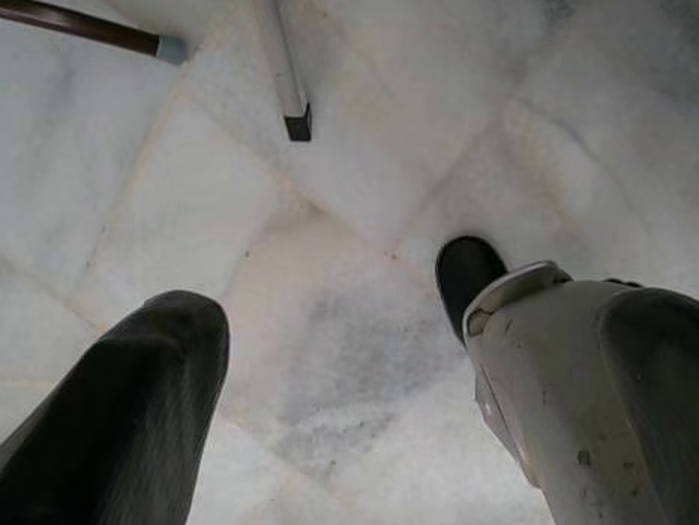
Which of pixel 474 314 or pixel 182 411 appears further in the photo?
pixel 474 314

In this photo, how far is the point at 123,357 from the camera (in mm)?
73

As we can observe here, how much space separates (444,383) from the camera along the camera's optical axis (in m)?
0.62

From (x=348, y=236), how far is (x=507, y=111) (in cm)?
19.8

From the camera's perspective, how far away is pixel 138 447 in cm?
6.5

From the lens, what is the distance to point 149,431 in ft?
0.22

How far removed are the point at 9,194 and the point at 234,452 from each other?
368 mm

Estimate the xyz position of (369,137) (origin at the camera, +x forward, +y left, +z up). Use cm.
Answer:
(60.9, -2.0, 12.4)

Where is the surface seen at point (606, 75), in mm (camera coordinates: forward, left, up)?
(575, -246, 178)

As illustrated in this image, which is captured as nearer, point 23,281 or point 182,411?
point 182,411

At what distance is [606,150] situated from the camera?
58.2cm

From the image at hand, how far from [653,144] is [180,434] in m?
0.60

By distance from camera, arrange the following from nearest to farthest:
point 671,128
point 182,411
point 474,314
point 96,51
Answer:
point 182,411 < point 474,314 < point 671,128 < point 96,51

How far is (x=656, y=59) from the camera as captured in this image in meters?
0.57

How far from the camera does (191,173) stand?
636 millimetres

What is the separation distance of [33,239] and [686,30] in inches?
27.26

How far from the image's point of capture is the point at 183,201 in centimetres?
64.1

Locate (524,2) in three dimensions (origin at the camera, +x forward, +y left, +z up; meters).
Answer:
(0.578, -0.166, 0.248)

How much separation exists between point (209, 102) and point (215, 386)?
569mm

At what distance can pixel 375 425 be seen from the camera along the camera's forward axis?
2.100 ft

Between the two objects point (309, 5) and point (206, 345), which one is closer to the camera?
point (206, 345)

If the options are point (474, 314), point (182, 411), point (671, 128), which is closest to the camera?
point (182, 411)

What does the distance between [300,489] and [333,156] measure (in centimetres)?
36.0
